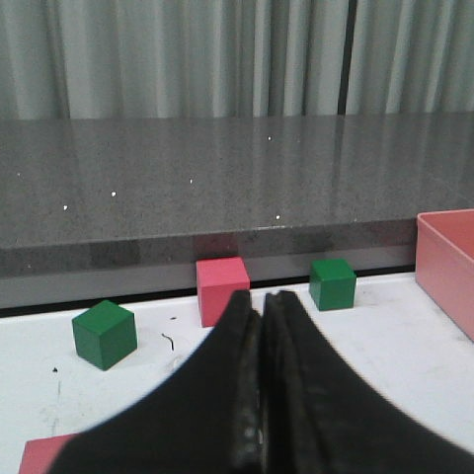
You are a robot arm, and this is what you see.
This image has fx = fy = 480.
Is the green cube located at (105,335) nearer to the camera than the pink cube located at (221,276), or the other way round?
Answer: green cube
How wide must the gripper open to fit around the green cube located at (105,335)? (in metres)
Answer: 0.072
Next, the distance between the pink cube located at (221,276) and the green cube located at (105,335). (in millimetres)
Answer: 152
